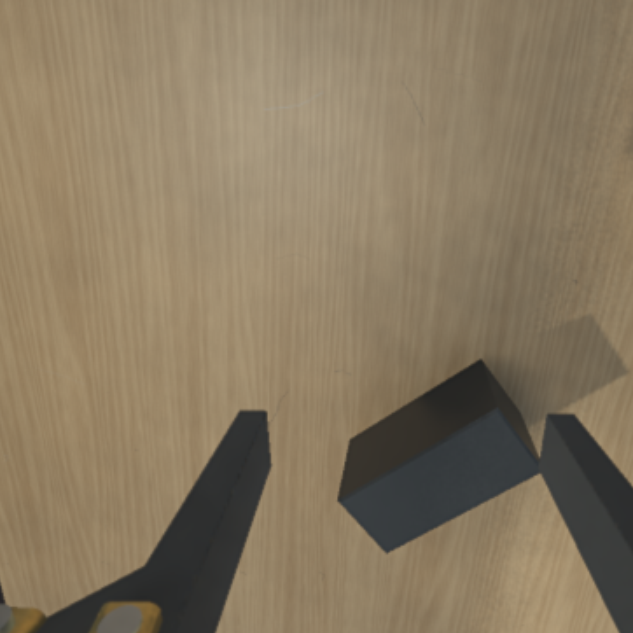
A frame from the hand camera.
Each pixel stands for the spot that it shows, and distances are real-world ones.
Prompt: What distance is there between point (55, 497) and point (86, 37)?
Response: approx. 24.0 cm

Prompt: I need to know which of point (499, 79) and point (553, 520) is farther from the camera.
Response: point (553, 520)

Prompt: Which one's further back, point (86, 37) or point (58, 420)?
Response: point (58, 420)

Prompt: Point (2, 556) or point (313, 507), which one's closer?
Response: point (313, 507)

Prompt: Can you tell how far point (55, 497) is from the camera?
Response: approx. 29.1 cm

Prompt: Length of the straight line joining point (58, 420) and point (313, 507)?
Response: approx. 14.4 cm

